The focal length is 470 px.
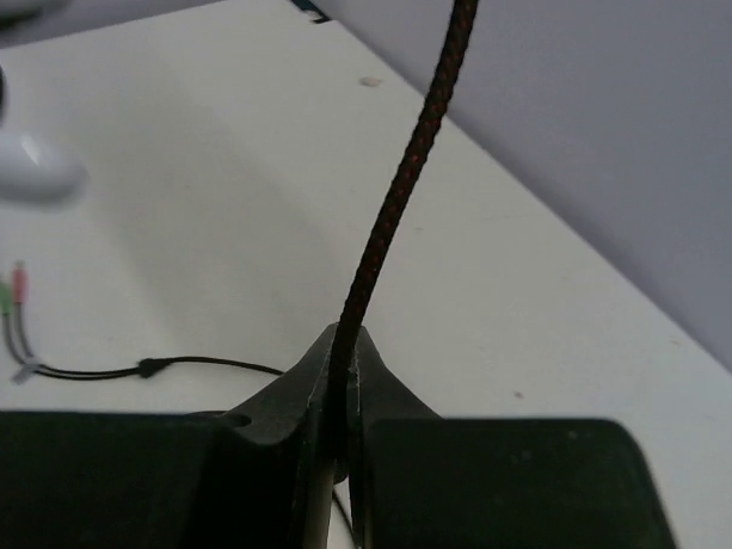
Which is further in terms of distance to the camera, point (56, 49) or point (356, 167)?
point (56, 49)

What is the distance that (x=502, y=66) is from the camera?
557mm

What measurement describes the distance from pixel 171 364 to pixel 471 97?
1.591ft

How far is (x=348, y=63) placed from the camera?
685mm

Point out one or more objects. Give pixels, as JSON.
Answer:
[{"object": "cord", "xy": [413, 147]}]

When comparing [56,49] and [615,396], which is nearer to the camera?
[615,396]

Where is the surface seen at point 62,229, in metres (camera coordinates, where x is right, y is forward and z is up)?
(-0.302, 0.462, 0.044)

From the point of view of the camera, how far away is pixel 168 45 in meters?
0.65

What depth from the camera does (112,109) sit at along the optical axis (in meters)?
0.56

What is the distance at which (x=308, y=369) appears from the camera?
0.10m

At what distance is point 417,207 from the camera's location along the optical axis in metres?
0.55

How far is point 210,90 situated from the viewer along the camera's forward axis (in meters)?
0.61

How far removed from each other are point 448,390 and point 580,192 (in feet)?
0.97

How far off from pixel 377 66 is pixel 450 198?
10.39 inches

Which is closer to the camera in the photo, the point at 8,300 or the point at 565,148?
the point at 8,300

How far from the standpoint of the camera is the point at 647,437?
0.43 meters

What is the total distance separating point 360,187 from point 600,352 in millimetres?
317

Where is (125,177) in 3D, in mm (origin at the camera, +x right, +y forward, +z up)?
(-262, 509, 106)
